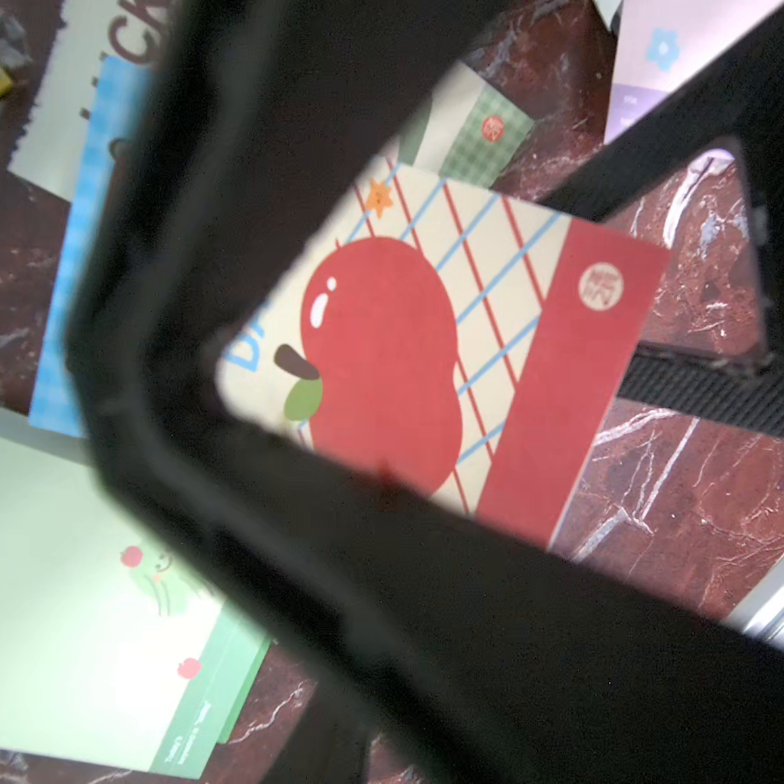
left or right the thin apple-printed cover page seen at (505, 303)	right
distance camera to the thin apple-printed cover page seen at (505, 303)	86 mm
